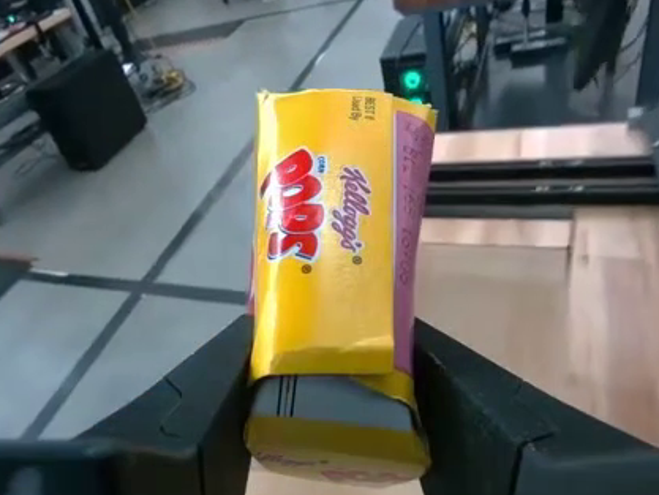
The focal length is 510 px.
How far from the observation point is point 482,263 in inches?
14.95

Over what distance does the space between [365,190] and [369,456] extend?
0.047 m

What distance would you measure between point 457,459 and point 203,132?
11.144 feet

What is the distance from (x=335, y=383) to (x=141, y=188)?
9.841 feet

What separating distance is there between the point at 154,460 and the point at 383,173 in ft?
0.227

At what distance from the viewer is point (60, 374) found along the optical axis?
6.037 feet

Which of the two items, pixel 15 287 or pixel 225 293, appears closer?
pixel 225 293

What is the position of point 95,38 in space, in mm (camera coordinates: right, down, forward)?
(-1590, -1420, 3348)

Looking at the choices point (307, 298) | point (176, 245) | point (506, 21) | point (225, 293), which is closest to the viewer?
point (307, 298)

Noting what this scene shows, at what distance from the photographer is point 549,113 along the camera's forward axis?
211.6cm

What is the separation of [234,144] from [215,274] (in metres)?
1.178

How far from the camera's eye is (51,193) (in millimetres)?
3103

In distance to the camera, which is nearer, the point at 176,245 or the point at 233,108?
the point at 176,245

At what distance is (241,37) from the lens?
468.2 cm

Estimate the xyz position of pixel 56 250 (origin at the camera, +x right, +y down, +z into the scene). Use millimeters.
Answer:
(-1430, 16, 2559)

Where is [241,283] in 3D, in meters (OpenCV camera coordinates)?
(-0.356, 0.145, 2.026)

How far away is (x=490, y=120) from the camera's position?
7.058ft

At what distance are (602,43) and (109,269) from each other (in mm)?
2329

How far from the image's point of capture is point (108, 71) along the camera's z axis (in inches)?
121.13

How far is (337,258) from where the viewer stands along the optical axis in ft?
0.299

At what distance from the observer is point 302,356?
85 millimetres

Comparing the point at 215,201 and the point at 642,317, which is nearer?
the point at 642,317

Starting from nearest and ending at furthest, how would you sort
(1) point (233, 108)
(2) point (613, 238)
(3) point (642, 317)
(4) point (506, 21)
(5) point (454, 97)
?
(3) point (642, 317) < (2) point (613, 238) < (5) point (454, 97) < (4) point (506, 21) < (1) point (233, 108)
